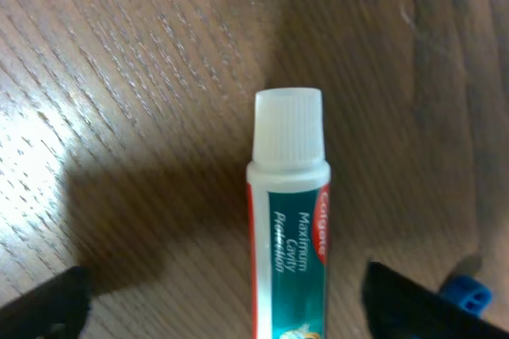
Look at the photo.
<question>left or right of the jaws: the small toothpaste tube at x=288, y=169</question>
<answer>right</answer>
<question>Tell me the up/down offset of the small toothpaste tube relative to the end effector's line of sight in the wrist image.</question>
<answer>up 1.5 inches</answer>
